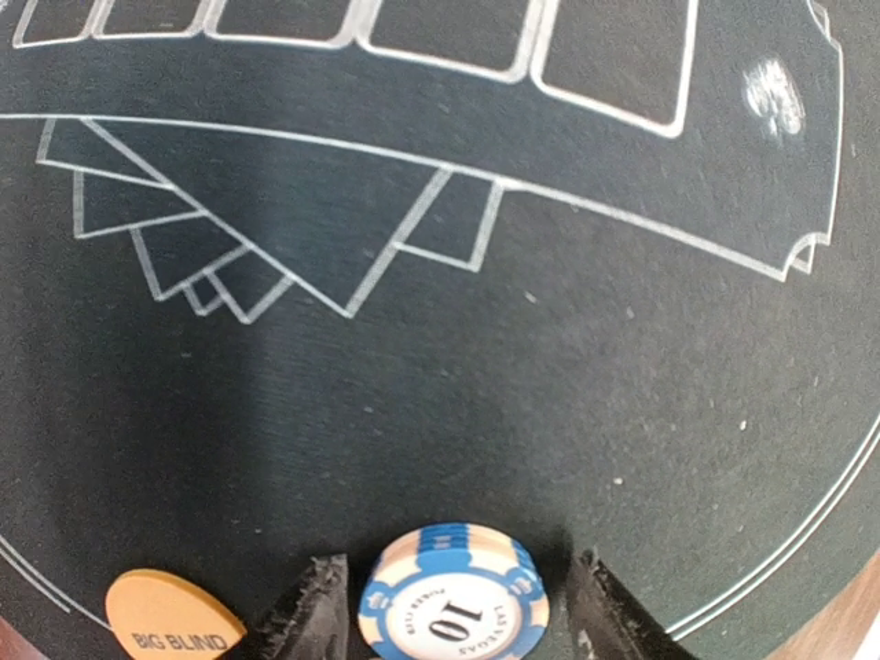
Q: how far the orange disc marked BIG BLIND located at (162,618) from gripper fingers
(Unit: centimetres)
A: 8.3cm
